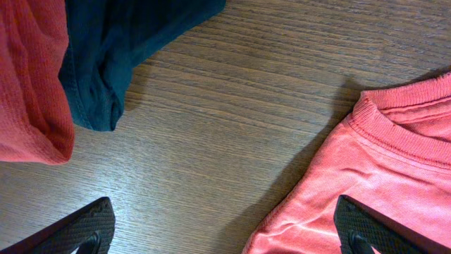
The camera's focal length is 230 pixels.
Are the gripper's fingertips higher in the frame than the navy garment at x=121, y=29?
no
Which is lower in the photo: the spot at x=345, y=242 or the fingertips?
the spot at x=345, y=242
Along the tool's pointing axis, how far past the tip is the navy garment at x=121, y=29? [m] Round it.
0.06 m
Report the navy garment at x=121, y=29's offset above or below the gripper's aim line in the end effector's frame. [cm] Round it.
up by 7 cm
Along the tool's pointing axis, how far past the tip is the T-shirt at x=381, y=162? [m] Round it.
0.05 m
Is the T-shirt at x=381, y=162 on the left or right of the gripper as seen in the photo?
right
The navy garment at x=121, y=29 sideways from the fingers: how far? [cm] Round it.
left by 5 cm
